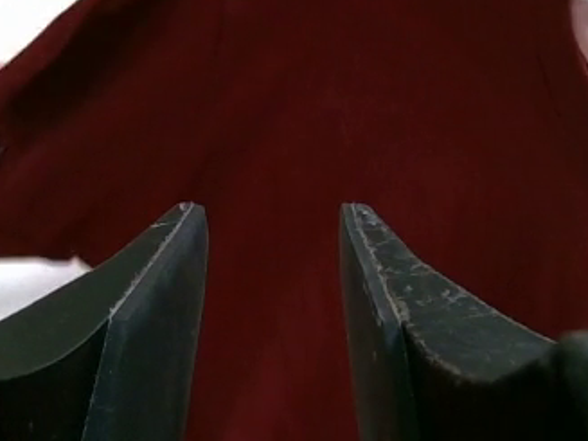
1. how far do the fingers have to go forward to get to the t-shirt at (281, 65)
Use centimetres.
Roughly 17 cm.
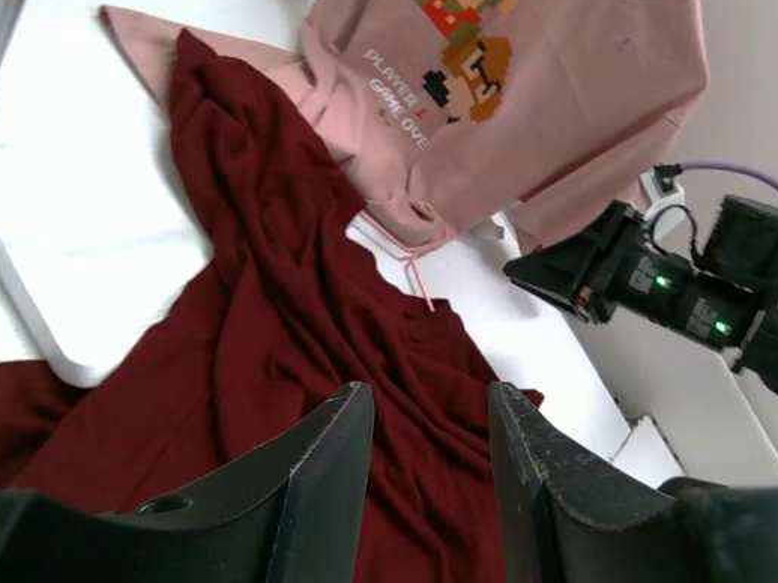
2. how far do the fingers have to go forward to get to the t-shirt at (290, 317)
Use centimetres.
Roughly 21 cm.
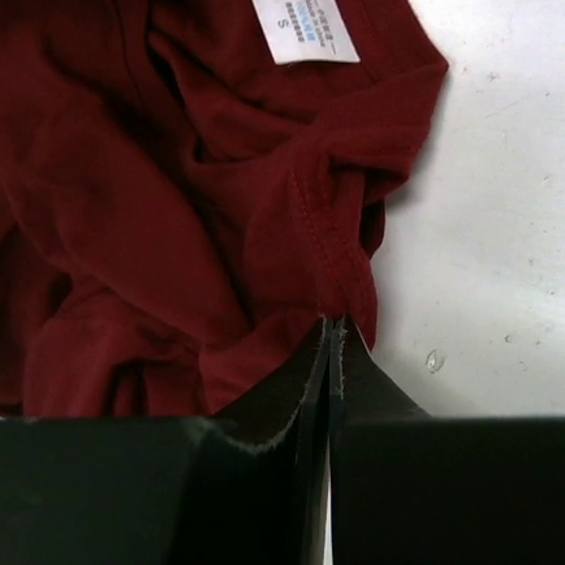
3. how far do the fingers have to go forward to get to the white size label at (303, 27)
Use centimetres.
Roughly 10 cm.
